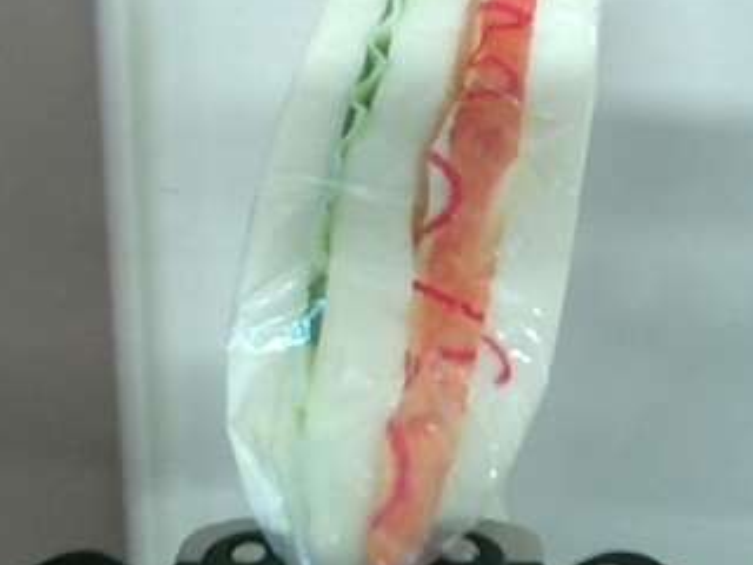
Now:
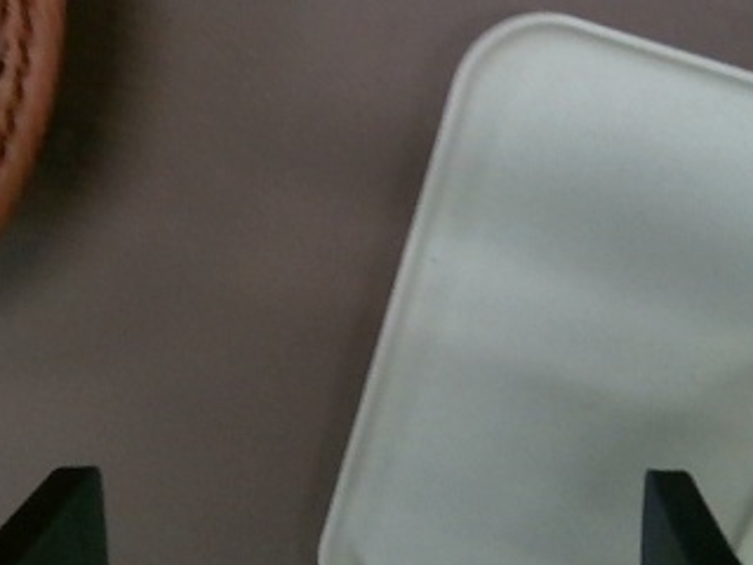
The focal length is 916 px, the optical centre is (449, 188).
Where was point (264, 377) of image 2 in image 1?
[5, 422]
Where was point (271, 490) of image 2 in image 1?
out of view
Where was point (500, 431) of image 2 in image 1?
hidden
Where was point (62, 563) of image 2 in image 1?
on the gripper
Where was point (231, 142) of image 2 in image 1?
out of view
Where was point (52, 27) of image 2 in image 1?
out of view
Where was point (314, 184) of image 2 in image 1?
out of view
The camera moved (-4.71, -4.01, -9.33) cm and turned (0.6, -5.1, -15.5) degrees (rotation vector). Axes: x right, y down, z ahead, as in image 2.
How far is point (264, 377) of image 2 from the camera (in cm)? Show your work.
Same point in image 1: (5, 422)
Lens distortion: small
Corrected for the turn = (5, 422) rotated by (-0.6, 5.1, 15.5) degrees = (55, 311)
Disparity in x = 55 - 264 = -209 px
Pixels from centre = 55 - 449 = -394 px
Depth = (focal length * move right - pixels from centre * move ahead) / disparity = (916 * (-4.71) - (-394) * (-9.33)) / (-209) = (-4314.36 - 3676.02) / (-209) = -7990.38 / (-209) = 38.2 cm
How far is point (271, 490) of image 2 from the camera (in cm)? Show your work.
Same point in image 1: out of view, so can't triangulate
Estimated depth: about 39.0 cm
